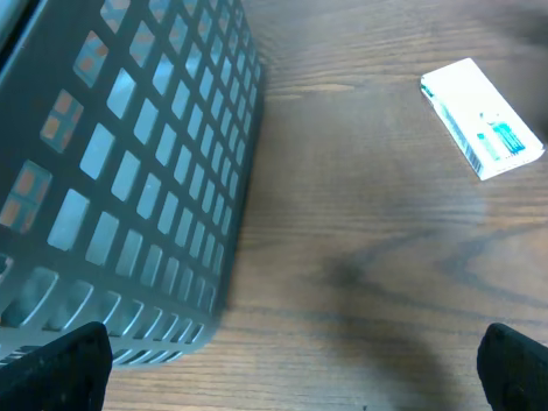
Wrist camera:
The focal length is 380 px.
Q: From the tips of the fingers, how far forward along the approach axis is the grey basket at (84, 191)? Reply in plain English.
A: Ignoring sideways offset, the grey basket at (84, 191) is ahead of the fingertips along the tool axis by 0.079 metres.
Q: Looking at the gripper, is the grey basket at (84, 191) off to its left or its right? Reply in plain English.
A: Relative to the gripper, the grey basket at (84, 191) is on the left.
